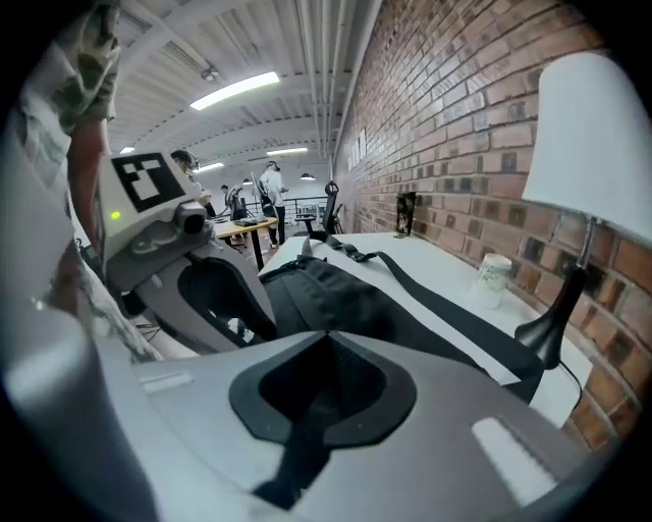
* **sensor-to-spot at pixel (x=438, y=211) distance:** 494mm
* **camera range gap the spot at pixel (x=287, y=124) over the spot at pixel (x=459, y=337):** 3040mm
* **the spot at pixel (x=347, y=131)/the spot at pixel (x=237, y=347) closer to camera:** the spot at pixel (x=237, y=347)
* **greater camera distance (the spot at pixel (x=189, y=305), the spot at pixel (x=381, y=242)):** the spot at pixel (x=381, y=242)
